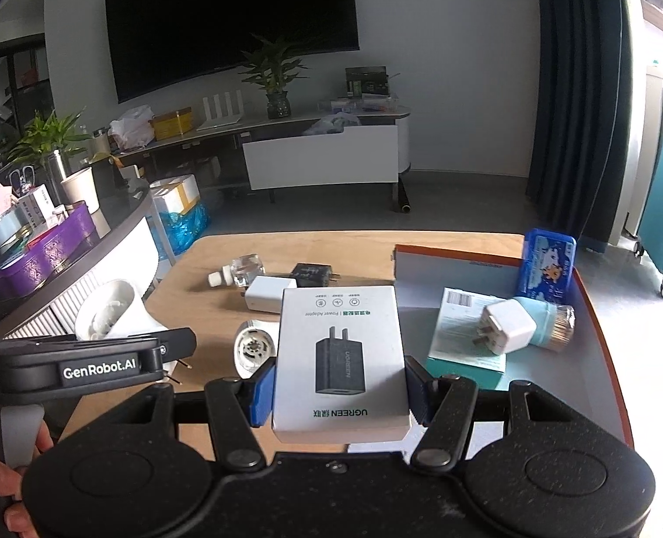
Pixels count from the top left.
[request] Check whether the distance from the camera to the toothpick jar is below 14 centimetres. Write 1 for yes and 0 for no.
[reply] 0
[request] For this image, determine the depth of pixel <152, 162>. Round it.
[reply] 135 centimetres
[request] How far do you reckon pixel <536, 308> is from pixel <282, 192>? Round it.
[reply] 152 centimetres
[request] Give a pixel on a white plug cube, and its distance along the optical axis in centimeters.
[reply] <507, 327>, 23 centimetres
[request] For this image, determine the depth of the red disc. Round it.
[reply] no red disc in this image
[request] Where in the image do you see the teal box, and how far from the camera (in centimeters)?
[reply] <465, 336>, 26 centimetres
